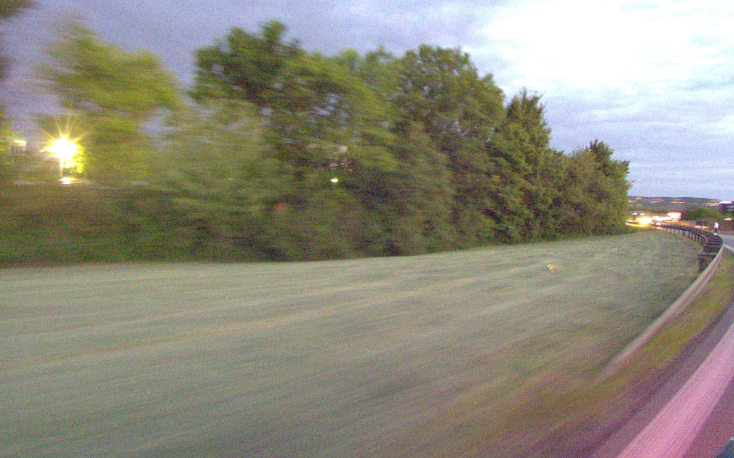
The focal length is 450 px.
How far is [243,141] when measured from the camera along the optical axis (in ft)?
65.1

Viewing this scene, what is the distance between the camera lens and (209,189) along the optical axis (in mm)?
17741

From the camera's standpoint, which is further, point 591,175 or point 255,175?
point 591,175

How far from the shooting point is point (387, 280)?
1051 cm

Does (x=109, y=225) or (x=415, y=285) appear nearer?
(x=415, y=285)

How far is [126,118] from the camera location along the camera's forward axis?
18281 mm

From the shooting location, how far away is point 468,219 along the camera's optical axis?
25.0 metres

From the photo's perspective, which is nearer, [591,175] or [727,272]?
[727,272]

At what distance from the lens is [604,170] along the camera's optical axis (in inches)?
1667

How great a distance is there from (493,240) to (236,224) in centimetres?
1824

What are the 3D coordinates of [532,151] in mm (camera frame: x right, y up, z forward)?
(11271, 5062, 29914)

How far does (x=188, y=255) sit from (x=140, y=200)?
2725 millimetres

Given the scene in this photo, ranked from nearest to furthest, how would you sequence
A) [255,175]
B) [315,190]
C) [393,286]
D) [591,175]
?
[393,286] < [255,175] < [315,190] < [591,175]

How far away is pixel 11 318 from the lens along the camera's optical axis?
21.9ft

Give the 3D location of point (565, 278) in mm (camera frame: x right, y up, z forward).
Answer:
(4623, -1098, 10239)

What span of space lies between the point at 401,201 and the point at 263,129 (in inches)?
331

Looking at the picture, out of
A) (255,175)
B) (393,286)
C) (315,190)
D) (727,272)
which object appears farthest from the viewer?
(315,190)

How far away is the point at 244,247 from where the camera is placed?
18.4 metres

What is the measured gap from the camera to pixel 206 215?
57.3 feet

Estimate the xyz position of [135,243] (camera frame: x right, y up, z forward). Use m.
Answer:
(-8.48, -0.50, 16.82)

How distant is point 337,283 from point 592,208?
3068cm

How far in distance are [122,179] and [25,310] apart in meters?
12.1

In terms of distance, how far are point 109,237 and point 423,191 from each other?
1286cm
